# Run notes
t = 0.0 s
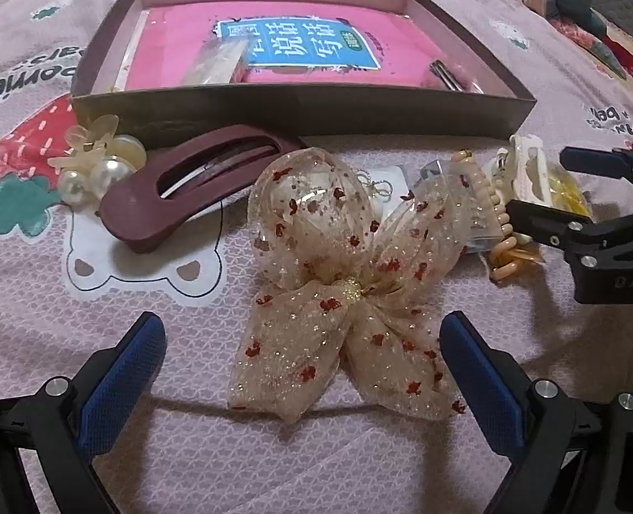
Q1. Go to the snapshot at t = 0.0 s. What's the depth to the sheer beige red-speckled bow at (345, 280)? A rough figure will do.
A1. About 5 inches from the camera.

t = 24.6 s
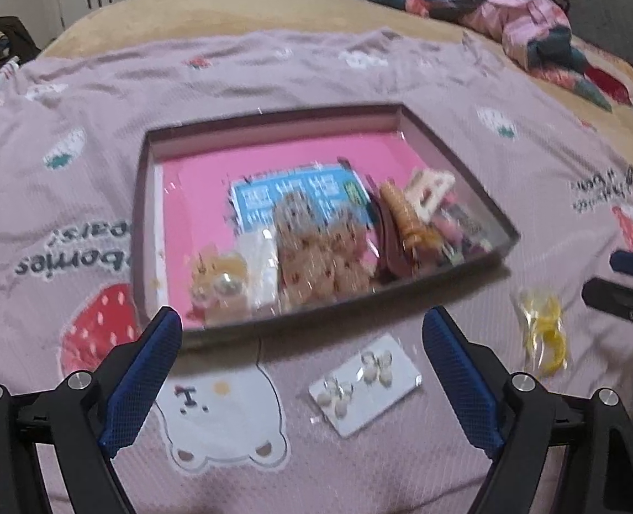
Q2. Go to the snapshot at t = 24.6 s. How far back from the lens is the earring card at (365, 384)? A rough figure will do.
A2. It's roughly 8 inches from the lens.

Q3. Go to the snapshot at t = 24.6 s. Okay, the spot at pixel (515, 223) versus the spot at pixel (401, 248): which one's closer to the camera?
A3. The spot at pixel (401, 248) is nearer the lens.

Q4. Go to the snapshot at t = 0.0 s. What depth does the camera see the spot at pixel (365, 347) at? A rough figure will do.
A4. Looks like 4 inches.

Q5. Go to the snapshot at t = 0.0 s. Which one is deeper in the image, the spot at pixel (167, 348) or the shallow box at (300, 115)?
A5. The shallow box at (300, 115) is the more distant one.

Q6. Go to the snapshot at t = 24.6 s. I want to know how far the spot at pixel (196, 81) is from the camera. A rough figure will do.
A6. Estimated at 16 inches.

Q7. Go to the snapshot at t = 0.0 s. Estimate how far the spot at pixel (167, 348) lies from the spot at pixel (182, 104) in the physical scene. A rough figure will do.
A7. Just about 4 inches.

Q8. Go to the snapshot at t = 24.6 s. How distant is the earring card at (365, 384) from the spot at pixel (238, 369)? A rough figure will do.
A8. Best guess: 3 inches.

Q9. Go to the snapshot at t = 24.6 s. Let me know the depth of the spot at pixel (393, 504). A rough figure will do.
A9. It's roughly 6 inches from the lens.

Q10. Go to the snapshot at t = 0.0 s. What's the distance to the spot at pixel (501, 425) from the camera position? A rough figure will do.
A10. Roughly 3 inches.

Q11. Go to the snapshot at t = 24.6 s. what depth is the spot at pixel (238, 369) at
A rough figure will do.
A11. It's 8 inches away.

